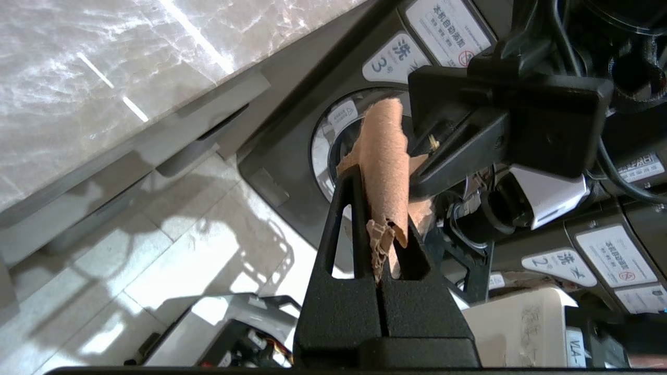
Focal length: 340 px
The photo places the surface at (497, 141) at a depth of 18.9 centimeters.
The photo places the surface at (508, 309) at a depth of 32.0 centimeters.
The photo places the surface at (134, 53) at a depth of 33.7 centimeters.
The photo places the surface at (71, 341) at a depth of 88.3 centimeters.
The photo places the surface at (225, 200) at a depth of 131.9 centimeters.
